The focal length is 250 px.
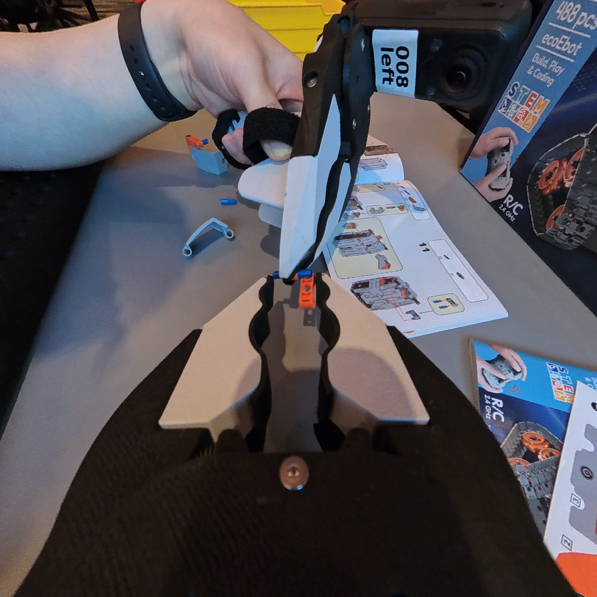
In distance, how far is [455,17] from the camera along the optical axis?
0.131 metres

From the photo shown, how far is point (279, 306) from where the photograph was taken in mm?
196

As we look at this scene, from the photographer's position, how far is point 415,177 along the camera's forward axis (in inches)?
11.83

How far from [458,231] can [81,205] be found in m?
0.374

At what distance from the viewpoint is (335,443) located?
145 mm

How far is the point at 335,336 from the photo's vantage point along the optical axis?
0.096 metres

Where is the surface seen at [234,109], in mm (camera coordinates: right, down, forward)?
(-48, -144, 191)

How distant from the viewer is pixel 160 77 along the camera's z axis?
0.183 metres

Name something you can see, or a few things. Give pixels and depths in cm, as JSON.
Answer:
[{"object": "loose blue pin", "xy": [228, 201], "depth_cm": 26.1}, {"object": "open instruction booklet", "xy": [420, 258], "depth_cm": 22.6}, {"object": "small grey-and-orange assembly", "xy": [206, 158], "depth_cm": 28.2}, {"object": "grey table", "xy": [129, 307], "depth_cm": 19.3}, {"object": "small orange connector", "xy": [307, 292], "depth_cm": 14.1}, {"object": "kit box", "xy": [533, 129], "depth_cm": 21.9}]

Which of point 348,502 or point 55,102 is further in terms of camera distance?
point 55,102

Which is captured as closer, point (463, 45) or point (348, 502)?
point (348, 502)

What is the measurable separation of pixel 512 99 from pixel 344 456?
34.1 cm

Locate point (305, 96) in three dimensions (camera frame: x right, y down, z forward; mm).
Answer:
(4, -103, 127)

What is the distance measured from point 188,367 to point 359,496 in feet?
0.189

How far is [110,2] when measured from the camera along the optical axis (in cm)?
382.8

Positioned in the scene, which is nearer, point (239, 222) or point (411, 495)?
point (411, 495)

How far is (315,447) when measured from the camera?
144 millimetres

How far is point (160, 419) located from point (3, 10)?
374.7 cm
